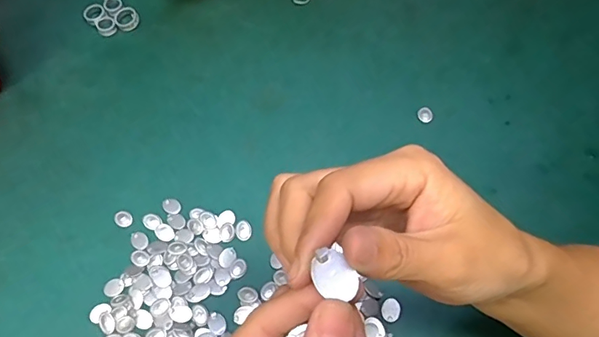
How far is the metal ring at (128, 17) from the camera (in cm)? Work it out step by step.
Opposite edges: (113, 19), (139, 19)
True size ≈ 3.1 cm
Size in the image = 139 - 113 = 26 px
Focal length ≈ 480 px
Distance = focal length * true size / size in the image = 480 * 3.1 / 26 = 57.2 cm
